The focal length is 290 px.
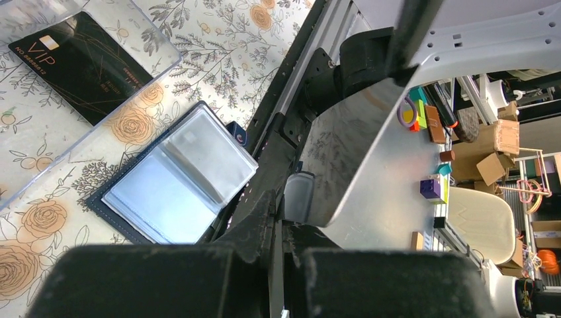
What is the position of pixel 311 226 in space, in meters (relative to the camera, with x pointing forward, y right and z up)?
(0.097, 0.010, -0.022)

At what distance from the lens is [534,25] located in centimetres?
30.4

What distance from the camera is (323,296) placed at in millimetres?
31

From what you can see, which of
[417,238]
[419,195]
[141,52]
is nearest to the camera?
[141,52]

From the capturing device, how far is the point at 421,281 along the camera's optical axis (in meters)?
0.03

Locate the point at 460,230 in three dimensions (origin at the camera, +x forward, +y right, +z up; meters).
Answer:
(1.359, 0.860, -0.328)

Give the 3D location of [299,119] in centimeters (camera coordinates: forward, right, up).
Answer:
(42.9, 2.6, 6.4)

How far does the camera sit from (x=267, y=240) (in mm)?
85

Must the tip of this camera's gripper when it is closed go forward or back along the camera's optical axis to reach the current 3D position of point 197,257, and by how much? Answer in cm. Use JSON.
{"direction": "back", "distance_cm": 11.6}

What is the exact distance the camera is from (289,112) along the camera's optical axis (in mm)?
417

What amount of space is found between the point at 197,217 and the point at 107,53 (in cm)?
18.1

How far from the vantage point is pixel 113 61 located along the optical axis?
0.891ft

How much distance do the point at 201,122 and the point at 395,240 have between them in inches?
17.56

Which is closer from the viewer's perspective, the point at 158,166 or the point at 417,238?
the point at 158,166

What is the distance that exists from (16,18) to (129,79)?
0.295 feet

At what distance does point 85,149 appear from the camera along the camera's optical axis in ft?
0.82

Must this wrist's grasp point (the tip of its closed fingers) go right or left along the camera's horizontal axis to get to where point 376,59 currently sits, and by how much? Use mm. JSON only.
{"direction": "right", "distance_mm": 118}

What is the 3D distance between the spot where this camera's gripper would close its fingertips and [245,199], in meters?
0.21

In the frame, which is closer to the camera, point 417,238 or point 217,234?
point 217,234

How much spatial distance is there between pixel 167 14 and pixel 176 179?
0.19 m

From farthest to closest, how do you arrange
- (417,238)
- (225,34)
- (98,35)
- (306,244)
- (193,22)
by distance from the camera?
1. (417,238)
2. (225,34)
3. (193,22)
4. (98,35)
5. (306,244)

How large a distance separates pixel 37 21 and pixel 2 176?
0.14 m

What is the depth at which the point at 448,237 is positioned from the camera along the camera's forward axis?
0.70 m

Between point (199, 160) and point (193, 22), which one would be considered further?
point (193, 22)

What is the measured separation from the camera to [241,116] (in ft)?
1.21

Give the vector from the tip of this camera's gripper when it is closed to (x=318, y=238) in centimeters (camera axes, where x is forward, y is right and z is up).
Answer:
(-6.3, 1.3, -0.4)

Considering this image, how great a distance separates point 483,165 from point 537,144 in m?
1.59
